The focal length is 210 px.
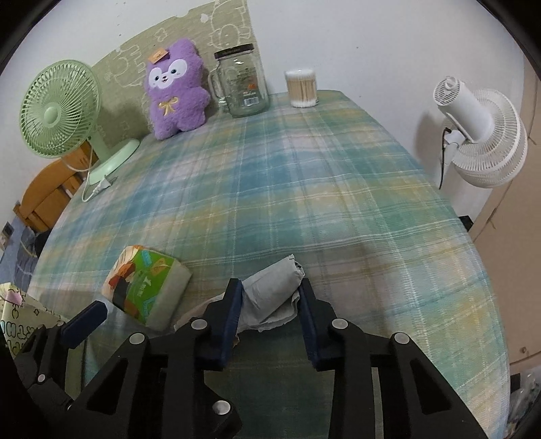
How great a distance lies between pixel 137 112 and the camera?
1.317 feet

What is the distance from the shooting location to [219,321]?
0.080 m

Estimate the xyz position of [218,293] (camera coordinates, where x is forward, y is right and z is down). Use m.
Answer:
(0.140, -0.035, 0.043)

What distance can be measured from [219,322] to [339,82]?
0.532m

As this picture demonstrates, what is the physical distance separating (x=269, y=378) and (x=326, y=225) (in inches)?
4.56

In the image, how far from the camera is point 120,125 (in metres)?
0.415

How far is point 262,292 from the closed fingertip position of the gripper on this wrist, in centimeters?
1.7

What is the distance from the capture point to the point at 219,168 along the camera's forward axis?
0.241 metres

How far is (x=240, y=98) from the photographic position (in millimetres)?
317

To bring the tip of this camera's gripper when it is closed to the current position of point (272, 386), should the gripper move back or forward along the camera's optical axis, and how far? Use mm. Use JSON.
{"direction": "back", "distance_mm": 34}

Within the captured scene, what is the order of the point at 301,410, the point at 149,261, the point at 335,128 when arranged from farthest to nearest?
the point at 335,128 > the point at 149,261 > the point at 301,410

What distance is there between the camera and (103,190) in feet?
1.015

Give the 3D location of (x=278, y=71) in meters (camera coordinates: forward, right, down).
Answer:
(0.365, 0.022, -0.363)

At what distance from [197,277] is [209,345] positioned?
0.089 m

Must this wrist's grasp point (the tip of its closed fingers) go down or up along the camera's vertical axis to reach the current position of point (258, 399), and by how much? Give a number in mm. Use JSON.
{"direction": "down", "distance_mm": 60}

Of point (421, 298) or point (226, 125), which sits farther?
point (226, 125)

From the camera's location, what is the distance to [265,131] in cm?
28.4

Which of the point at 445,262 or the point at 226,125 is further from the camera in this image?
the point at 226,125

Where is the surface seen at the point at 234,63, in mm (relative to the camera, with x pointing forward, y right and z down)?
(268, -60, -292)

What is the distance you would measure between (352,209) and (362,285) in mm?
67

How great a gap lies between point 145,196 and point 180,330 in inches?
9.23

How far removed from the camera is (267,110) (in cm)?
34.8

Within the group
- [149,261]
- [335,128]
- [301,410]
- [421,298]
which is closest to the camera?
[301,410]

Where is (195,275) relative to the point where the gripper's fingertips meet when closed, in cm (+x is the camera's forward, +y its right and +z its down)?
(2.4, -5.8, -0.3)

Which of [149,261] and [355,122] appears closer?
[149,261]

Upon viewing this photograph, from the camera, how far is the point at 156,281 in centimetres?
12.7

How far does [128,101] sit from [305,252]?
1.881 ft
